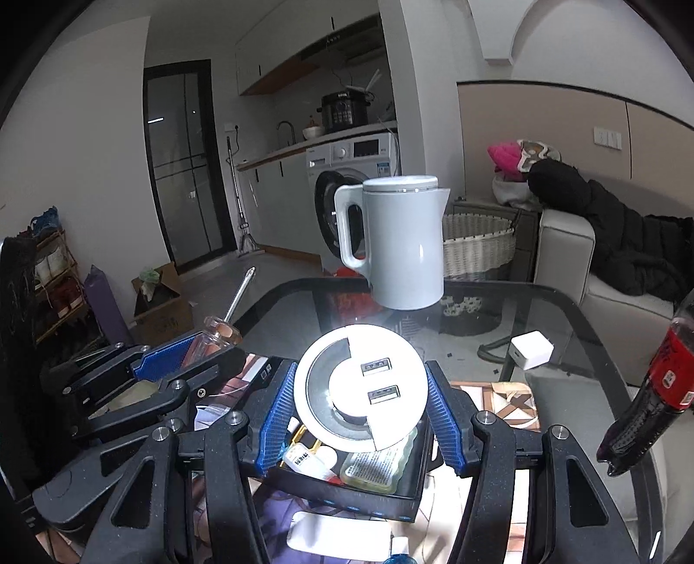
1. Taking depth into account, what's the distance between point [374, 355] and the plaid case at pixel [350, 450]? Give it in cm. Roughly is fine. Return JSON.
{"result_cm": null}
2. Please report the distance between the lens and point [277, 122]. Give it in cm. Roughly is fine. Return JSON.
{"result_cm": 220}
3. Depth reading at the table at pixel [541, 313]? Give it in cm. Roughly is fine. Return JSON.
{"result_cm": 40}
4. At which pixel can you see the black tray, and how far away, in cm? Return JSON.
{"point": [347, 490], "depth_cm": 14}
5. Compute the depth of point [170, 339] in camera coordinates. Give it in cm. Roughly is fine. Return JSON.
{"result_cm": 125}
